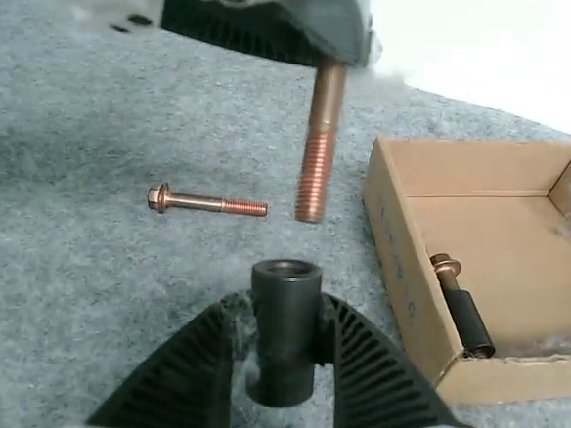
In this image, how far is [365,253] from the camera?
276mm

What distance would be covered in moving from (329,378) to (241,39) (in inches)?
6.20

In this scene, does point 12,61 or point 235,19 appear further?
point 12,61

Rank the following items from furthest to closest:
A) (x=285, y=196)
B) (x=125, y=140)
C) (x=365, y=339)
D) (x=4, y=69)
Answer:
(x=4, y=69), (x=125, y=140), (x=285, y=196), (x=365, y=339)

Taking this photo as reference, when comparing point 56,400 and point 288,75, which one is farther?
point 288,75

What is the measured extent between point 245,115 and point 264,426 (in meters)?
0.26

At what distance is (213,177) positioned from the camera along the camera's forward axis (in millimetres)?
321

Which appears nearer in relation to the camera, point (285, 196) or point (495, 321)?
point (495, 321)

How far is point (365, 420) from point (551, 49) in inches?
16.17

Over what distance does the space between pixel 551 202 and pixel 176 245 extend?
27.3cm

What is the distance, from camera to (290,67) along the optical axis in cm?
46.2

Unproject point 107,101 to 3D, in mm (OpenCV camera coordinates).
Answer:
(-151, -96, 385)

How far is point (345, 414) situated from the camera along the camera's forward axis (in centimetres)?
8.4

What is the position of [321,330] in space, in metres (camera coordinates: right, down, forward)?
(0.009, 0.030, 0.113)

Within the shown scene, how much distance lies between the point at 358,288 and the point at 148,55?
340 mm

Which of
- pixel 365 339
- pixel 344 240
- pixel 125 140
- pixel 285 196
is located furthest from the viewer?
pixel 125 140

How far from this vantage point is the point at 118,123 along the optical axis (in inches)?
14.23

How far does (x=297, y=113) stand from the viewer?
15.60 inches

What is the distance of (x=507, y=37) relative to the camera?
0.39 m

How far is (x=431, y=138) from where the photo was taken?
1.256ft

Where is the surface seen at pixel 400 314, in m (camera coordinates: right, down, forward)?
(0.061, 0.054, 0.233)

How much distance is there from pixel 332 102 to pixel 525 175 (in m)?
0.23

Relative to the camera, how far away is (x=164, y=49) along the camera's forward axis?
47.1cm
